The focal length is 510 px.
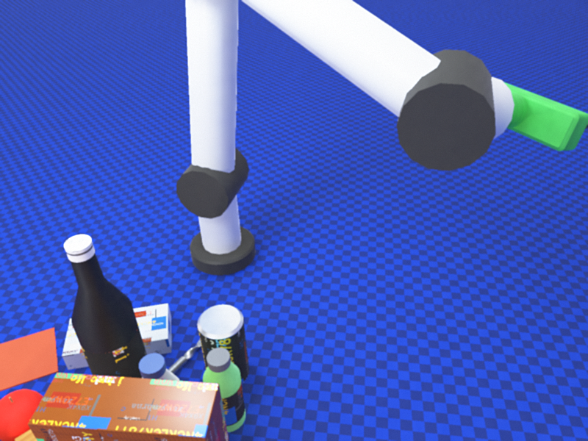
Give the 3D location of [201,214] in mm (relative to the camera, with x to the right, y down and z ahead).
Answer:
(-166, -10, 915)

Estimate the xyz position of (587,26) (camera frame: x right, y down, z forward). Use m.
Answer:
(1.322, -0.875, 2.284)

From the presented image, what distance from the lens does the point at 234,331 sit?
2.337ft

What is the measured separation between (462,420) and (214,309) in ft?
1.283

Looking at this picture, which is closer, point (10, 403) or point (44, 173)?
point (10, 403)

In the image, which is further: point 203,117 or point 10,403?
point 203,117

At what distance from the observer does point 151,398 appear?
498mm

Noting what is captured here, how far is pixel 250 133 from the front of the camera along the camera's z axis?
148.5 cm

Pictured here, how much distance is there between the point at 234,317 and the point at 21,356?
385 millimetres

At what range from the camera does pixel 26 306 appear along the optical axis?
929 mm

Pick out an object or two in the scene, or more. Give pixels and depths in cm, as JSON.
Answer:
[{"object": "can", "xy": [225, 335], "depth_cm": 70.6}]

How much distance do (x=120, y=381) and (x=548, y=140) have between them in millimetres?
553

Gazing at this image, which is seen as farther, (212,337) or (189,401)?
(212,337)

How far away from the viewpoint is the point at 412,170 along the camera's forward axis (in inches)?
50.81

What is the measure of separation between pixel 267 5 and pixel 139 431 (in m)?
0.499

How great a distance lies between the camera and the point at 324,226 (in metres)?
1.109

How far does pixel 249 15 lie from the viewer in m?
2.563

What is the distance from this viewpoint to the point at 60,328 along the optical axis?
0.884m
